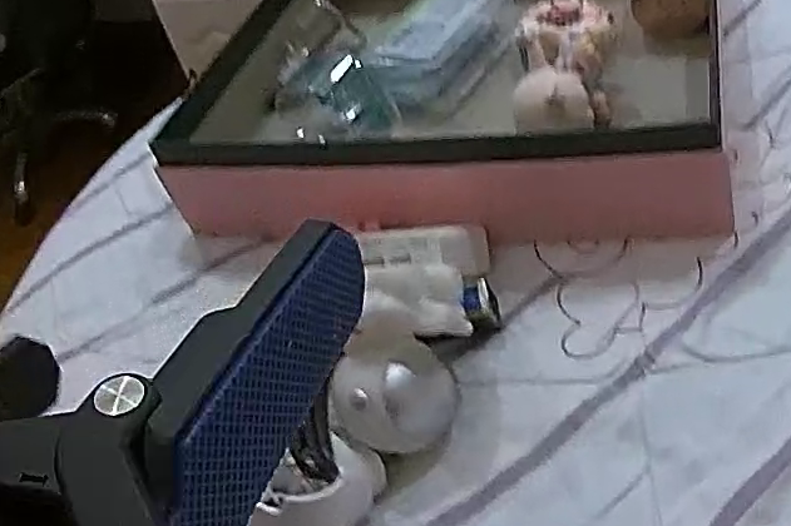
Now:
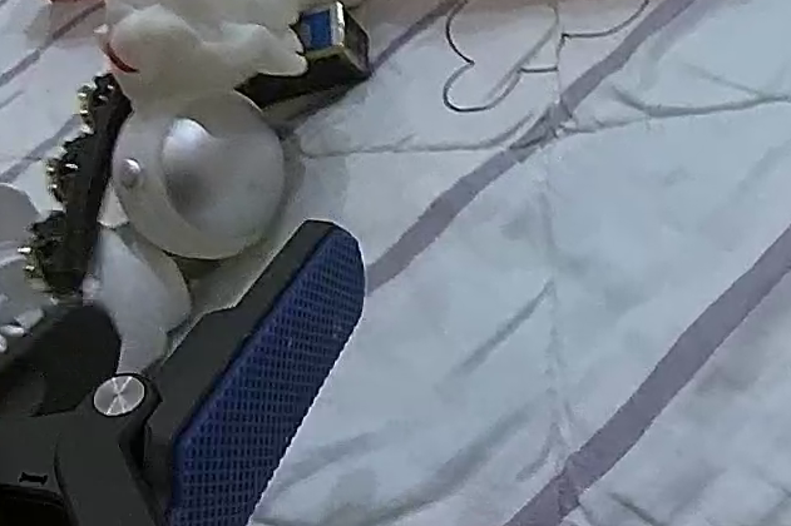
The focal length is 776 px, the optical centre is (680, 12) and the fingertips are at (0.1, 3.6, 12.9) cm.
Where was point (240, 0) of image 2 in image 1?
[424, 283]
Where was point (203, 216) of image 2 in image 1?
[405, 425]
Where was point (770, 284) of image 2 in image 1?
[786, 463]
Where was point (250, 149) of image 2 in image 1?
[436, 381]
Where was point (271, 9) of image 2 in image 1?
[446, 290]
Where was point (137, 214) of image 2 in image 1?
[355, 423]
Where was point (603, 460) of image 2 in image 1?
out of view
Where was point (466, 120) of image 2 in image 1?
[581, 364]
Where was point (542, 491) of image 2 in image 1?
out of view
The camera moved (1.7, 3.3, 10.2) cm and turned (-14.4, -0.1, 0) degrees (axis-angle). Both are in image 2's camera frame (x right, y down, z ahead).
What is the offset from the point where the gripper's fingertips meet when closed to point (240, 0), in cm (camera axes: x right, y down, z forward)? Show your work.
Match in image 1: (424, 283)
Lens distortion: too large to triangulate
Depth ≈ 15.7 cm
Right of the camera ≈ -10.1 cm
Down from the camera ≈ -0.3 cm
From the fingertips = (right, down, depth) − fingertips = (-10.1, -0.3, 15.7) − (0.1, 3.6, 12.9) = (-10.2, -3.9, 2.8) cm
Is that point where the fingertips would close? no
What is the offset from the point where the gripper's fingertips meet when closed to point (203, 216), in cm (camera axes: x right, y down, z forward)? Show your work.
Match in image 1: (405, 425)
Lens distortion: too large to triangulate
Depth ≈ 14.5 cm
Right of the camera ≈ -10.6 cm
Down from the camera ≈ 4.5 cm
From the fingertips = (right, down, depth) − fingertips = (-10.6, 4.5, 14.5) − (0.1, 3.6, 12.9) = (-10.7, 0.9, 1.6) cm
Is that point where the fingertips would close? no
